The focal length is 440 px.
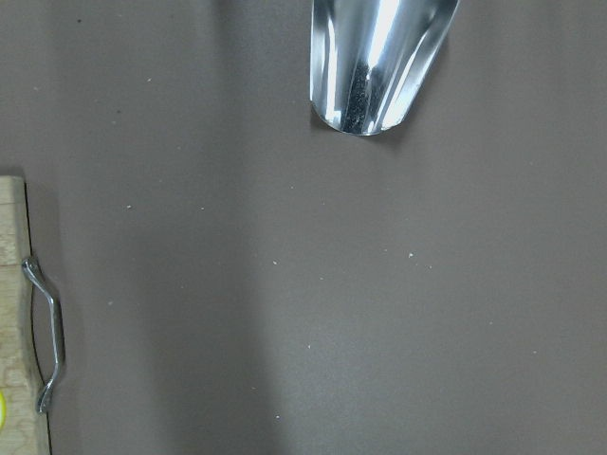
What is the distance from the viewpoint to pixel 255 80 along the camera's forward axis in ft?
1.077

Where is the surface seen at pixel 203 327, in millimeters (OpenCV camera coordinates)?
(-78, 78, 336)

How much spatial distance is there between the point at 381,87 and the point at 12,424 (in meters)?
0.365

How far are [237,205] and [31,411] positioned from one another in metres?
0.216

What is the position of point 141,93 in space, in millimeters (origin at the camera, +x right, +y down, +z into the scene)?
(-122, -100, 329)

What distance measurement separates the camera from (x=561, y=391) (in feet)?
1.103

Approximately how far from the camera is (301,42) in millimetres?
327

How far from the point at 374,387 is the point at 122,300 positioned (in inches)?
8.02

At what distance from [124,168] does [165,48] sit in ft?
0.310

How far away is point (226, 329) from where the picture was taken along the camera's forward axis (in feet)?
1.102

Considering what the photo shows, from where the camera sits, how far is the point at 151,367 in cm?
33.8

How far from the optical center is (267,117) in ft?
1.080

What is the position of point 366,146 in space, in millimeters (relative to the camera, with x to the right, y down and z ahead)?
(46, -60, 330)

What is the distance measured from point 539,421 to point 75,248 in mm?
380

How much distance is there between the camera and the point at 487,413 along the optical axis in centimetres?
33.7

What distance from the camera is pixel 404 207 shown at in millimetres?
331

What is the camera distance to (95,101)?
32.9 cm

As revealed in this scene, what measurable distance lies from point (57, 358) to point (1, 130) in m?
0.179
